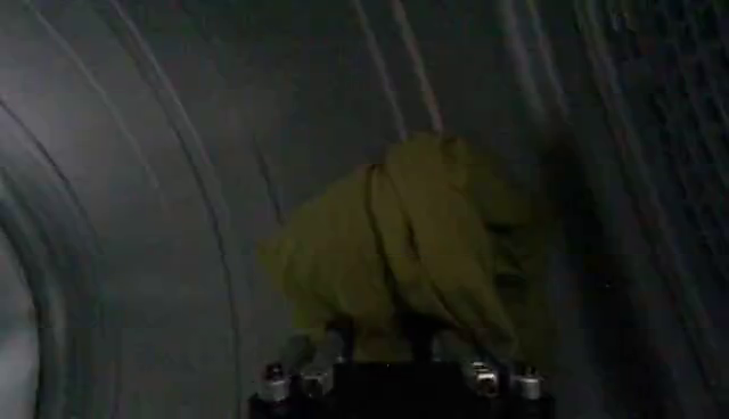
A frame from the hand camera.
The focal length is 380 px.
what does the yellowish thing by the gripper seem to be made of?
soft fabric

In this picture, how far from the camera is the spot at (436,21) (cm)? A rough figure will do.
19

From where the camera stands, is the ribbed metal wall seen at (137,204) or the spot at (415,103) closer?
spot at (415,103)

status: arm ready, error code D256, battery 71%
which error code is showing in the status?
D256

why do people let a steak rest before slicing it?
resting helps the meat hold on to more of its juices when it's cut.

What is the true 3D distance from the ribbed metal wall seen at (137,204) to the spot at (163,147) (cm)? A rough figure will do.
4

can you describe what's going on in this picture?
it's a dim view of a curved, ridged grey surface, which looks like the inside of a drum. a crumpled yellowish piece of fabric is at the gripper in the lower middle. part of the right side has a dark, grid-like texture.

